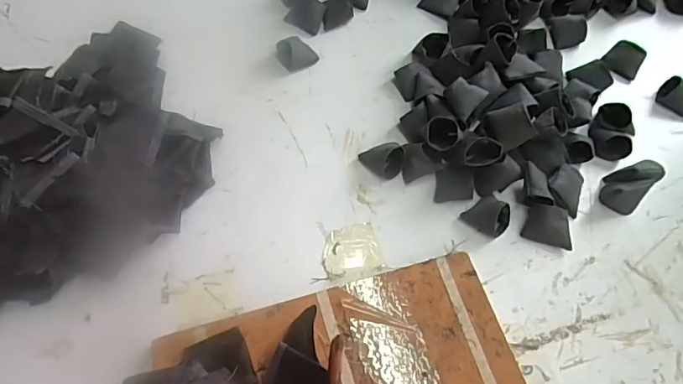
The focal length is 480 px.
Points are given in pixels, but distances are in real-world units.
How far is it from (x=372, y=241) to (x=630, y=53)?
384 mm

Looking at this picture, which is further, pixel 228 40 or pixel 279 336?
pixel 228 40

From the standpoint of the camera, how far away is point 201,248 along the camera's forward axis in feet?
1.402

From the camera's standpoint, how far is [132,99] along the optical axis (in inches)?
16.10

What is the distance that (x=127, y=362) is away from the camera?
14.96 inches

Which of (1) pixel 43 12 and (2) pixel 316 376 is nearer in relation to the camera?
(2) pixel 316 376

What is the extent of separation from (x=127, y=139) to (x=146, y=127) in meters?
0.018

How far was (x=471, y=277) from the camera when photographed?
418 mm

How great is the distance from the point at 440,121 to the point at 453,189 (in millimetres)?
68

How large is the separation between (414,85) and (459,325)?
0.254 m

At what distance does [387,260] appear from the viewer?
43.5 cm

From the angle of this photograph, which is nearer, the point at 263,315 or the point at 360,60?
the point at 263,315

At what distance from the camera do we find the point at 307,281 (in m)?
0.419

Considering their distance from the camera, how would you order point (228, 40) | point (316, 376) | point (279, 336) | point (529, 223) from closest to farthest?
point (316, 376) < point (279, 336) < point (529, 223) < point (228, 40)

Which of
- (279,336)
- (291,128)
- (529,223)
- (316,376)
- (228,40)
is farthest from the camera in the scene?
(228,40)

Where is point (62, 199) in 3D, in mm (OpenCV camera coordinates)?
(-217, 6, 373)

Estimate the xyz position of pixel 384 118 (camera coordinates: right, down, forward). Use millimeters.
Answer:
(46, -78, 507)

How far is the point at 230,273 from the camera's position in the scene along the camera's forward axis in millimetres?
421

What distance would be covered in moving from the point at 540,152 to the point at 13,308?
494mm

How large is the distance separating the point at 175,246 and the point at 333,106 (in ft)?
0.706

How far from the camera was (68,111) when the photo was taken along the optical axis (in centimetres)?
39.9

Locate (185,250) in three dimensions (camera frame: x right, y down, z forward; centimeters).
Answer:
(-13.8, 5.2, 42.4)

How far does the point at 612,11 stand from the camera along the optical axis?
59.8 cm
